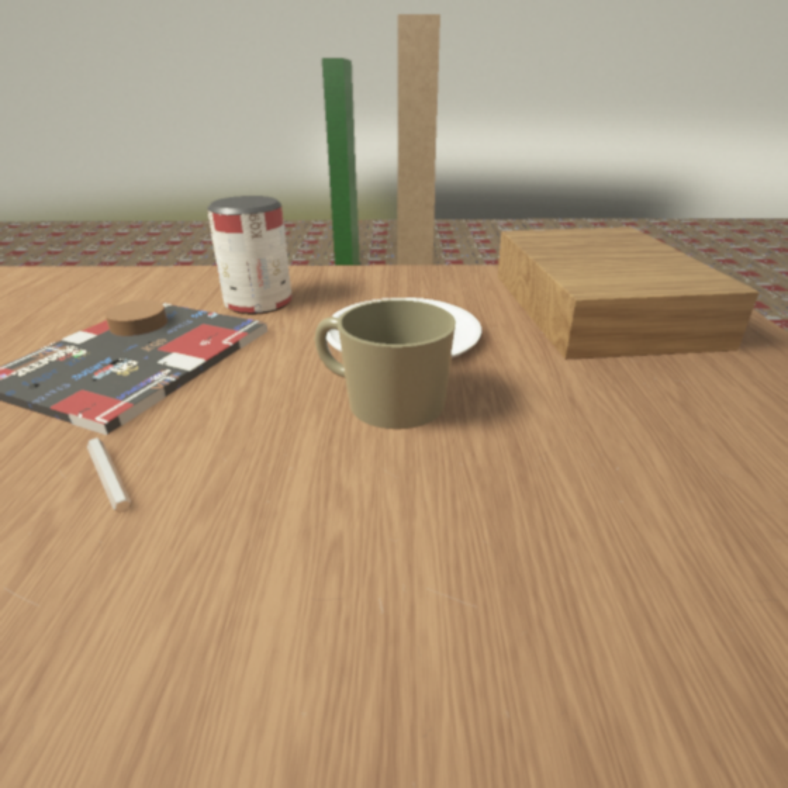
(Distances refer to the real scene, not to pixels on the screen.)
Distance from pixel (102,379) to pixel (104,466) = 123 mm
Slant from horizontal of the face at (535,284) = 90°
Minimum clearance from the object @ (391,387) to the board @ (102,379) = 105 mm
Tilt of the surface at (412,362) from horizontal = 86°
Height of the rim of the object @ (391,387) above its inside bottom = 66 mm
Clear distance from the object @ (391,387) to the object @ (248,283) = 165 mm
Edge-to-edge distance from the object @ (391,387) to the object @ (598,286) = 124 mm
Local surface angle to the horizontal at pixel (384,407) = 85°
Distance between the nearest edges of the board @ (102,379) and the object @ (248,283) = 22 mm
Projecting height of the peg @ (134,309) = 16 mm
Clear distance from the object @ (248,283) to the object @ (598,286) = 252 mm
